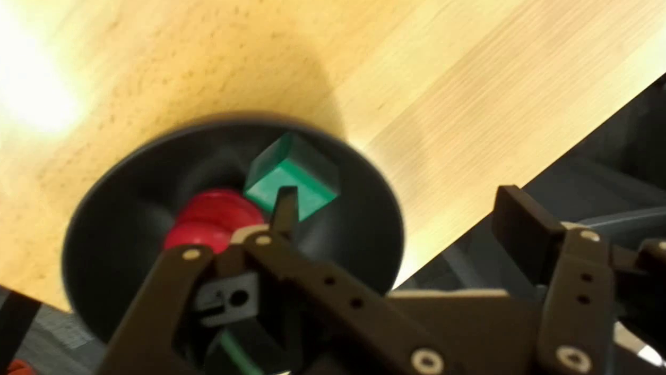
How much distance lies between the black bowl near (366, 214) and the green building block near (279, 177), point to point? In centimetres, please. 6.0 centimetres
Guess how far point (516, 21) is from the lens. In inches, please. 9.0 inches
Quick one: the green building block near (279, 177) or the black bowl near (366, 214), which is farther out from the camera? the black bowl
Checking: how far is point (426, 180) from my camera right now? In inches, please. 10.9 inches
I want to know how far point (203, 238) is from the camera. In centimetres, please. 19.3 centimetres
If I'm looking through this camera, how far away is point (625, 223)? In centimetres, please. 105.7 centimetres
